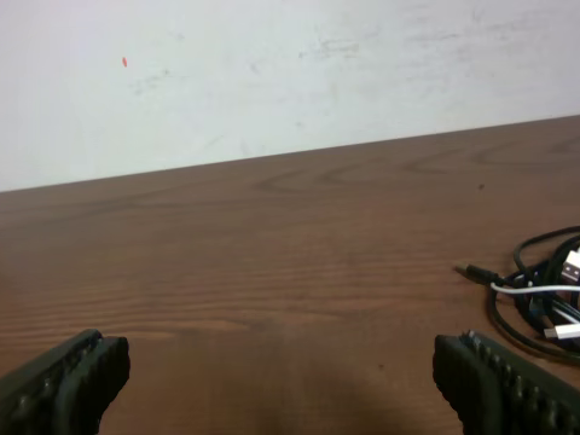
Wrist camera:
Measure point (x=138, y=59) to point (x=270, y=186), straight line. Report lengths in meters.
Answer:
0.254
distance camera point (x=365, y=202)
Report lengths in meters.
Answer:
0.463
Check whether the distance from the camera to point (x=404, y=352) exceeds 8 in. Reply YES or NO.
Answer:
YES
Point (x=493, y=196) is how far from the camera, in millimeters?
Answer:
438
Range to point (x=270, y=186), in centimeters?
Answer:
52.7
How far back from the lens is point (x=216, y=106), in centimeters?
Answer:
57.3
